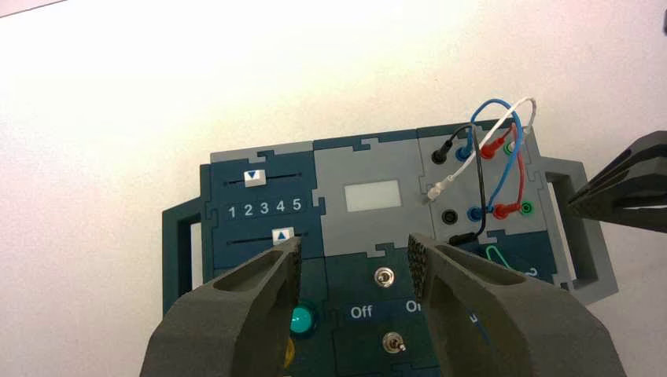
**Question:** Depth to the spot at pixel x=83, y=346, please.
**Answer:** Looks like 37.8 cm.

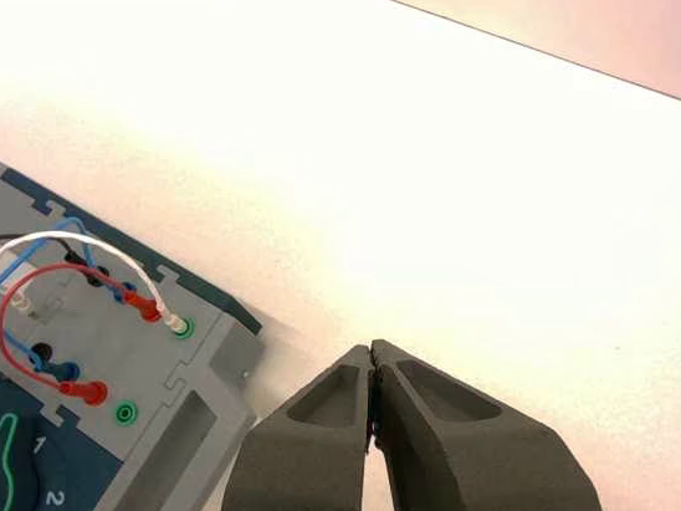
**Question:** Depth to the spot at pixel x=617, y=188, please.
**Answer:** Looks like 43.2 cm.

